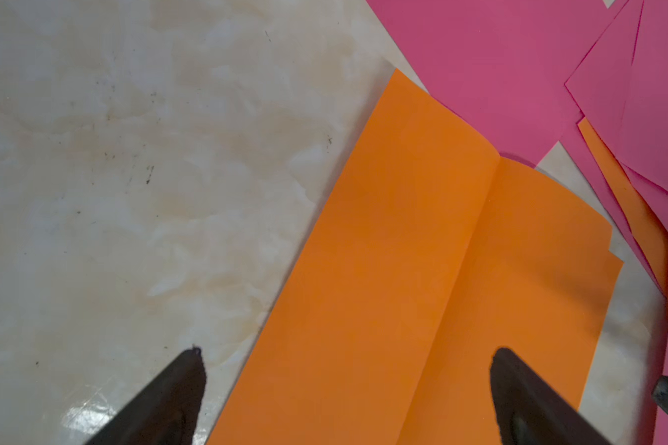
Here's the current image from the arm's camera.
how far ahead of the gripper tips is the top orange sheet at <457, 259> along its axis
(in centimetres) Return JSON.
Answer: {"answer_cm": 11.2}
Are the gripper and the top orange sheet at <457, 259> aligned to within 4 cm? Return JSON.
Answer: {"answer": false}
